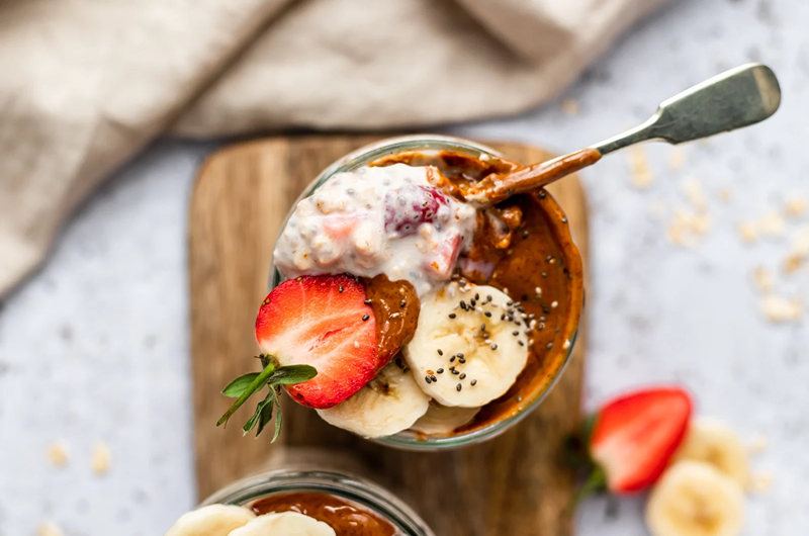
In camera coordinates, the banana slice at (x=466, y=346) has a depth of 32.0 centimetres.
From the metal spoon at (x=664, y=124) to the glass jar at (x=554, y=222) it is 4.2 centimetres.
distance from point (x=399, y=416) to the halved strawberry at (x=321, y=336) is roughly 3.0 centimetres
The actual distance between point (x=146, y=4) and the banana slice at (x=466, y=346) is close to 16.1 centimetres.
The picture puts the halved strawberry at (x=321, y=336) at a depth of 30.3 centimetres.
Of the glass jar at (x=554, y=222) and point (x=146, y=4), the more distant from the viewpoint is point (x=146, y=4).
Along the camera's viewing axis, the metal spoon at (x=664, y=124) is 33.0 centimetres out.
